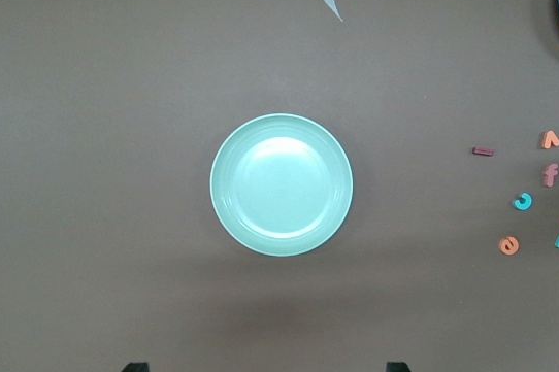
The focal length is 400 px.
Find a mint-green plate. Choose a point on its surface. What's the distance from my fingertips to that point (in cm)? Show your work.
Where the fingertips would meet: at (268, 370), depth ≈ 16.4 cm
Mint-green plate: at (281, 174), depth ≈ 57.1 cm
Ahead = object depth − fingertip depth = 57.1 − 16.4 = 40.7 cm
Right of the fingertips ≈ -0.8 cm
Down from the fingertips ≈ -12.7 cm
Distance = √(ahead² + right² + down²) = √(40.7² + (-0.8)² + (-12.7)²) = 42.6 cm
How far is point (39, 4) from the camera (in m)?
0.542
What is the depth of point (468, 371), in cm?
61.9
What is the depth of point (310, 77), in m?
0.558
